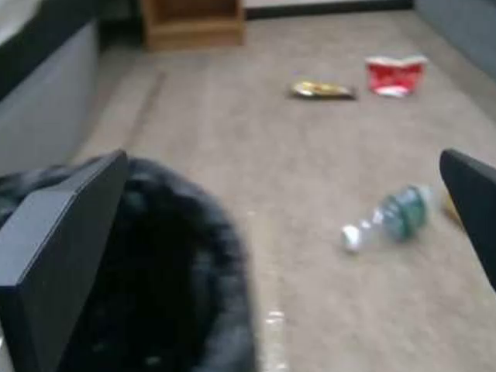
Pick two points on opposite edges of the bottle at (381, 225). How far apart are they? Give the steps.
Actual size ≈ 16.3 cm
Endpoints: (344, 244), (430, 201)
Size in the image = √((430 − 344)² + (244 − 201)²) = 96 px
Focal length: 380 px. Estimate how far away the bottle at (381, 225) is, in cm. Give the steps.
Depth = focal length × actual size / size in the image = 380 × 16.3 / 96 = 64.5 cm
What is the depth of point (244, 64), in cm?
141.7
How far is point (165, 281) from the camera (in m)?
0.372
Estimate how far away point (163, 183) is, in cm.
33.0
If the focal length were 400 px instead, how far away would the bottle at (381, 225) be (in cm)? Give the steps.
Depth = focal length × actual size / size in the image = 400 × 16.3 / 96 = 67.9 cm
